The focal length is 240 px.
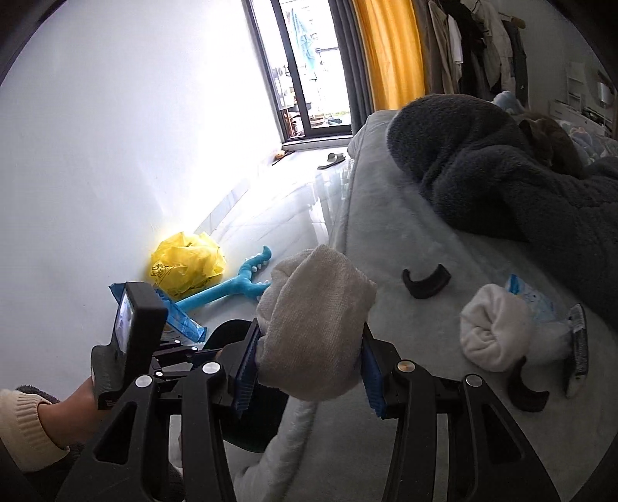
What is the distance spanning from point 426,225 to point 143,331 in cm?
32.8

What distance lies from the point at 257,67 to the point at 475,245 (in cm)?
223.3

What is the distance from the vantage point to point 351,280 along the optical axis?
0.109 m

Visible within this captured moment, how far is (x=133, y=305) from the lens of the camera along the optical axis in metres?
0.149

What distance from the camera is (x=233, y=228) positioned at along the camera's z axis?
4.132 ft

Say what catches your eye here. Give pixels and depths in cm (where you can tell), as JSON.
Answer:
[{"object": "cat", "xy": [552, 142]}, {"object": "dark fleece blanket", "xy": [502, 185], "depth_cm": 18.9}, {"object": "balled white cloth", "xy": [313, 321], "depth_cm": 9.5}, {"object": "blue wrapper", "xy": [529, 297]}]

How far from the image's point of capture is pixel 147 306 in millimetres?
151

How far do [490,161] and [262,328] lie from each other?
0.903 feet

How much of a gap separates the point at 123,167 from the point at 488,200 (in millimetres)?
1128

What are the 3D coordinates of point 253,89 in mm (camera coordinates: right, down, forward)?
(-459, -1426, 1569)

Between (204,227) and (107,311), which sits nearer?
(107,311)

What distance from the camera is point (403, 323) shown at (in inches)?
7.51

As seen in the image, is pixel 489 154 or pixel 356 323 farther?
pixel 489 154

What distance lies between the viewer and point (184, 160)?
1.036m

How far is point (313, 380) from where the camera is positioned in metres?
0.088

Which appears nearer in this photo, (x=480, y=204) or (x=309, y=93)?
(x=480, y=204)

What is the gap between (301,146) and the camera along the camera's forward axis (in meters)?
2.040

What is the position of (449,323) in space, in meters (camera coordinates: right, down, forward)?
(0.124, 0.055, 0.177)
